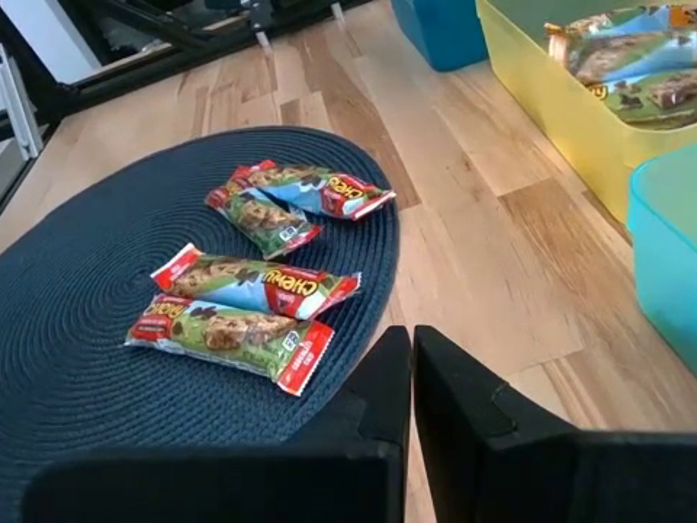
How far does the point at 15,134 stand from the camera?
0.581 metres

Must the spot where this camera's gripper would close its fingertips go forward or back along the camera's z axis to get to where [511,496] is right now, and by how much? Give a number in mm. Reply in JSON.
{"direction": "back", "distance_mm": 57}

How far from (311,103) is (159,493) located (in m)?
0.461

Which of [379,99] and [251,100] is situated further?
[251,100]

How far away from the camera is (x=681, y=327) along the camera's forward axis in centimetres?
19.1

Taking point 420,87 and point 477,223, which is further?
point 420,87

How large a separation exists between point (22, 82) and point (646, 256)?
66.9 cm

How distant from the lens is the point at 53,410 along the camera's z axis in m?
0.282

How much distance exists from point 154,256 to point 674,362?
325 mm

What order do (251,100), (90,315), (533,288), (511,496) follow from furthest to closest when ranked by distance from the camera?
(251,100), (90,315), (533,288), (511,496)

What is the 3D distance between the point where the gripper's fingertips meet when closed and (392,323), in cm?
15.0

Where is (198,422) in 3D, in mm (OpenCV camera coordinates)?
(-76, 81, 247)

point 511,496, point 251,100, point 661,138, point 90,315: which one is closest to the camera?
point 511,496

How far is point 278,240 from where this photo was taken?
12.11 inches

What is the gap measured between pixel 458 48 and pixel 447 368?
0.403 metres

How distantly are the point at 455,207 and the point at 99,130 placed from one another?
476 mm

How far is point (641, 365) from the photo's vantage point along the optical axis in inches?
8.01

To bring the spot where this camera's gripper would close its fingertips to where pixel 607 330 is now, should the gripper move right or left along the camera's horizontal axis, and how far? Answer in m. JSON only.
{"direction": "right", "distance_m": 0.105}

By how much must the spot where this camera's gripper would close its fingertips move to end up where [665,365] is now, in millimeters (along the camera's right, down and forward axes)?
(120, 25, 92)

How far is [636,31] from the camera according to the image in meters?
0.357

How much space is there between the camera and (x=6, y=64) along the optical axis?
55.6 cm

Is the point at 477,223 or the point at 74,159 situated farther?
the point at 74,159

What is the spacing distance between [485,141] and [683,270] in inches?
7.77

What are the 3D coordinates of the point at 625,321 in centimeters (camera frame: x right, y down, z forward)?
(12.6, 2.7, 22.0)

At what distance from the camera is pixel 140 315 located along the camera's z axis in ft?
1.047

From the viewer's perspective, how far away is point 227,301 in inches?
11.11

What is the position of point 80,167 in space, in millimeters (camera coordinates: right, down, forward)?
(-284, -99, 521)
